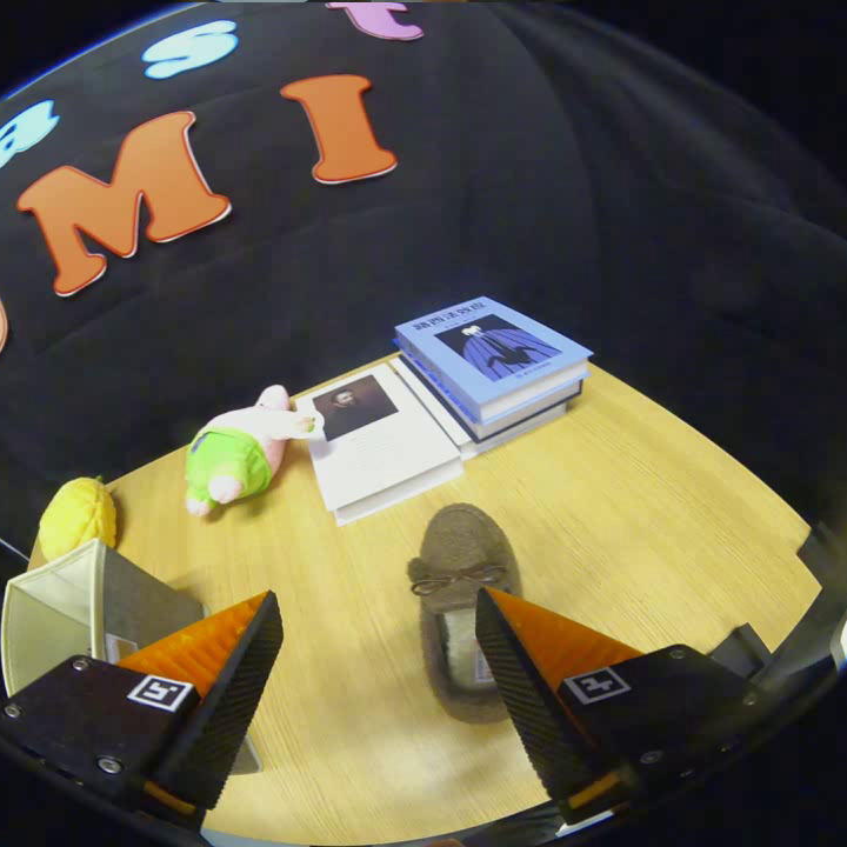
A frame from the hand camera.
Query: After rotating the photo 90 degrees clockwise, is the white book higher or lower than the yellow knobbly pineapple-like toy?
Result: lower
Query: Printed on a clear overhead transparency and flipped over, which side of the yellow knobbly pineapple-like toy would the white book show up on, right or left?
Result: left
